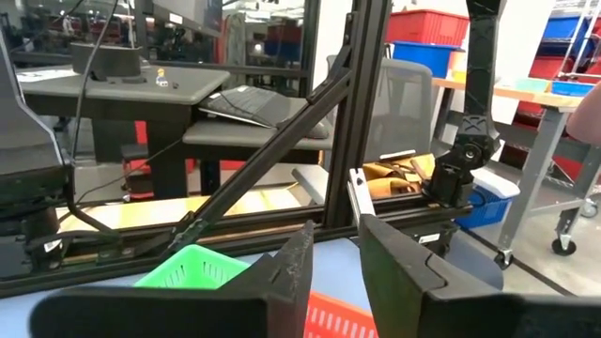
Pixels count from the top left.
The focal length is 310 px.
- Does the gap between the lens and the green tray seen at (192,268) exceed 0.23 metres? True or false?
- true
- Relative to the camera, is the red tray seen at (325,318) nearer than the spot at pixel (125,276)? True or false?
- true
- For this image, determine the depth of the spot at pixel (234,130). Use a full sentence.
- Along the camera's viewing axis, the spot at pixel (234,130) is 0.695 metres out.
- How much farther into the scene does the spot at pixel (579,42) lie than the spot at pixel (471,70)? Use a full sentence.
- Subtracting the depth of the spot at pixel (471,70) from that of the spot at pixel (579,42) gives 2.133 metres.
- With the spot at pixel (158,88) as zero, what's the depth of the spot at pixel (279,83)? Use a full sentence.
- Relative to the camera, the spot at pixel (279,83) is deeper than the spot at pixel (158,88) by 2.432 metres.
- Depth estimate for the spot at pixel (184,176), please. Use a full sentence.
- In camera coordinates, the spot at pixel (184,176) has a depth of 0.676 metres.
